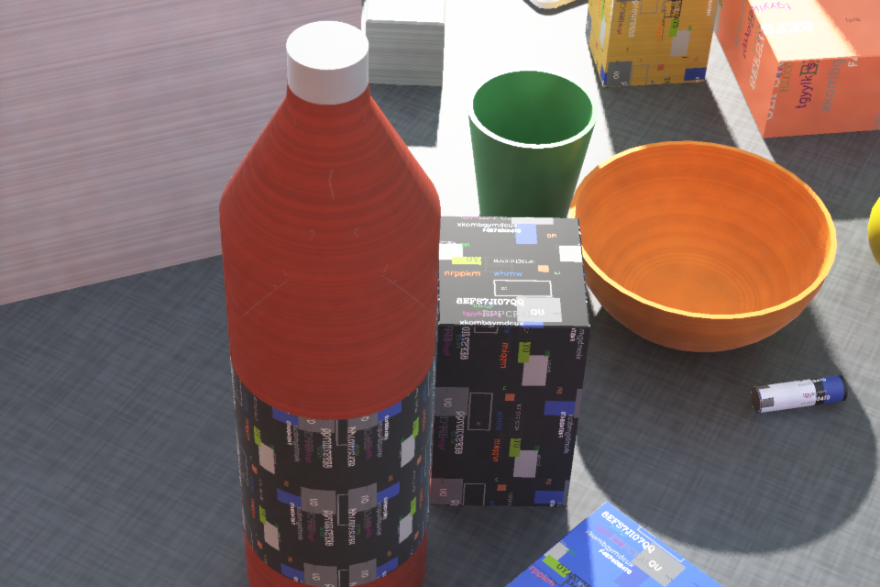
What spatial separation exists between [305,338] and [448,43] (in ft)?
1.723

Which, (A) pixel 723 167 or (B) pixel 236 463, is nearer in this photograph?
(B) pixel 236 463

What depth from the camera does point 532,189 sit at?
3.173 ft

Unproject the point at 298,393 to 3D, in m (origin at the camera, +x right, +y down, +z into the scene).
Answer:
(-0.057, 0.041, 0.684)

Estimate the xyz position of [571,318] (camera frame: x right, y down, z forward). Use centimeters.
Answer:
(6.0, 1.2, 77.4)

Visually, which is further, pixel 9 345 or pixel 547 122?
pixel 547 122

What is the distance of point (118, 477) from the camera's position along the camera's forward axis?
86.6 centimetres

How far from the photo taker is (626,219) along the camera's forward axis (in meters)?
0.987

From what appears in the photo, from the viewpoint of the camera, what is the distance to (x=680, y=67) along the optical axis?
1113 mm

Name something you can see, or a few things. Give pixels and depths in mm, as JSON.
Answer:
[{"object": "block", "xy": [406, 41], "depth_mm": 1086}, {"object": "box", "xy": [508, 360], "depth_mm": 785}]

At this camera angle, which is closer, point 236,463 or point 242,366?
point 242,366

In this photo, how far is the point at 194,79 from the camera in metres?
0.898

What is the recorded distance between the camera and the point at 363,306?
0.650m

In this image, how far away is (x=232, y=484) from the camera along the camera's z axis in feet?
2.838

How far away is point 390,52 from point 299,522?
17.12 inches

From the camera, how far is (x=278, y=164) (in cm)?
63.3

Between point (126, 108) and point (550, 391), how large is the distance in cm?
27.8

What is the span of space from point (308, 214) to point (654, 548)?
24.5 centimetres
